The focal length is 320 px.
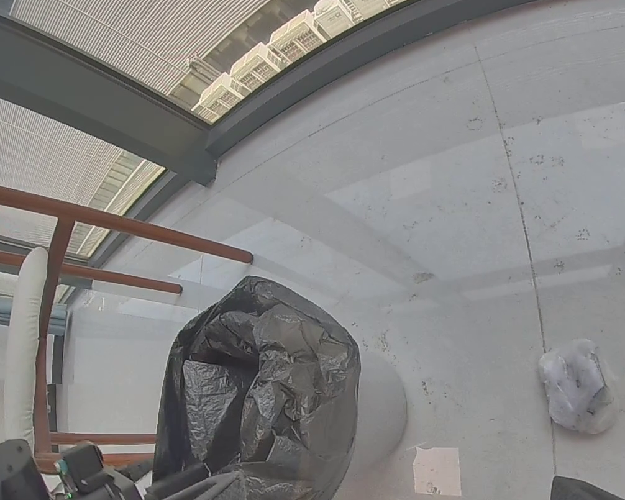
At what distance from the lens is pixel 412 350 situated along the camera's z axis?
0.442 m

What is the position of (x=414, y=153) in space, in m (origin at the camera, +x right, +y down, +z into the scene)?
(0.173, -0.177, 0.562)

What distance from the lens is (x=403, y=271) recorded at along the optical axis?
0.498 m

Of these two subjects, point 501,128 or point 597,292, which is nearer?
point 597,292

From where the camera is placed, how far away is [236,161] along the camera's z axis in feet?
3.241

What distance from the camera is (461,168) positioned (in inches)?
19.26

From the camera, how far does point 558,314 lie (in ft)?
1.055

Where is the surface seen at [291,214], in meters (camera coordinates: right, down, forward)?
(-0.047, -0.077, 0.728)

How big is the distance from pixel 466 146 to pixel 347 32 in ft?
1.542

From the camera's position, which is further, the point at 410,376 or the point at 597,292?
the point at 410,376

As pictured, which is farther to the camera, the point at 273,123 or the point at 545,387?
the point at 273,123

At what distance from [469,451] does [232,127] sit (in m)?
0.982

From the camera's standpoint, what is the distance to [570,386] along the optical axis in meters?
0.247

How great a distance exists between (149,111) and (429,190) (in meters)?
0.788

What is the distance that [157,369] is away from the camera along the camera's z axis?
38.22 inches

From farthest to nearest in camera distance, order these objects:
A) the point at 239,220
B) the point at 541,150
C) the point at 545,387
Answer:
the point at 239,220
the point at 541,150
the point at 545,387

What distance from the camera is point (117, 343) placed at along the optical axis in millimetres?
1302

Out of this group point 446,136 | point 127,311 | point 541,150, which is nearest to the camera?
point 541,150

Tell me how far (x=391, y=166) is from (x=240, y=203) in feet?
1.472

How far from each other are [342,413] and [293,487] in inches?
3.03

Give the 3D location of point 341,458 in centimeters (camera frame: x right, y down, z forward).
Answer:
(1.8, 18.4, 25.1)

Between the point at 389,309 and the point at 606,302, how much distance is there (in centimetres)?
31.5

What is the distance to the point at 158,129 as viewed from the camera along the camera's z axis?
89.8 centimetres
